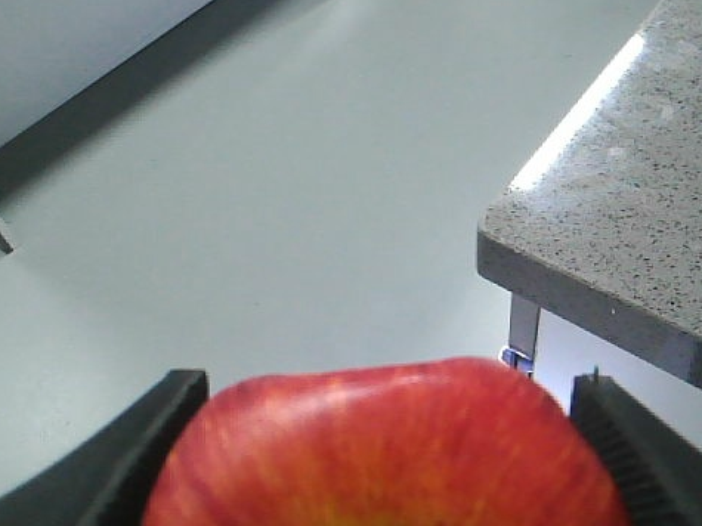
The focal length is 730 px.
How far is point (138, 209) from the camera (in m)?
1.601
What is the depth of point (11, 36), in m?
1.681
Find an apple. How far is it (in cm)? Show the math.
Pixel: (432, 491)
Edge pixels: (154, 489), (615, 489)
Size in the image = 615 - 154 = 461 px
Physical size ≈ 5.5 cm
Depth = focal length · physical size / size in the image = 730 · 5.5 / 461 = 8.7 cm
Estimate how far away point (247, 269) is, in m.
1.470
